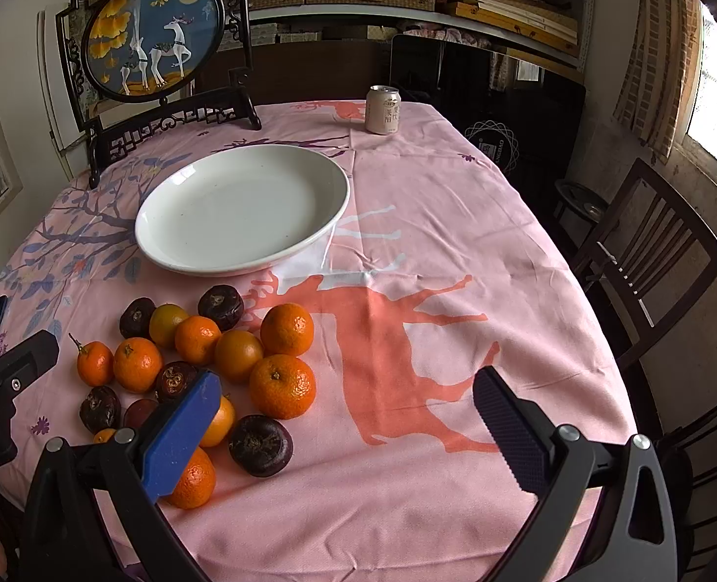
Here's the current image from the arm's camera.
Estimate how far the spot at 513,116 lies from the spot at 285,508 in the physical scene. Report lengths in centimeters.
145.4 centimeters
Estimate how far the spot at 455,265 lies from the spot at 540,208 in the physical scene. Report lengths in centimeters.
141.6 centimeters
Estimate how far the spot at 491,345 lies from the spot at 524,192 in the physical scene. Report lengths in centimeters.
138.5 centimeters
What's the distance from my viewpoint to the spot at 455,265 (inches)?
11.5 inches
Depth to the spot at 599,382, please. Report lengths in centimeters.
19.3 centimeters
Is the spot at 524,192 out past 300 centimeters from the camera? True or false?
false
